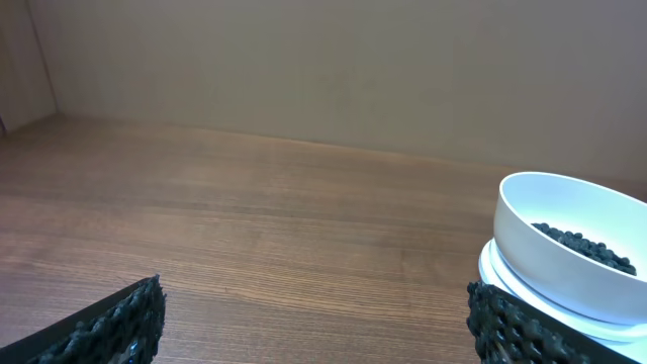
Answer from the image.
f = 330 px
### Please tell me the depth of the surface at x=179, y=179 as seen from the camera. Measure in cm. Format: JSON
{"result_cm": 45.4}

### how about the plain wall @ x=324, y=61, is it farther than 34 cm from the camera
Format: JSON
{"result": true}

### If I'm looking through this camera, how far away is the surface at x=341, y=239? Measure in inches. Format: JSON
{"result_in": 15.1}

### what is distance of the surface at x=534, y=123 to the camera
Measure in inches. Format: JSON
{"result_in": 23.0}

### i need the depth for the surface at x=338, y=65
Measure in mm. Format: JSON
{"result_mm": 553}

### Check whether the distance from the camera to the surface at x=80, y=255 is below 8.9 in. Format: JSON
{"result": false}

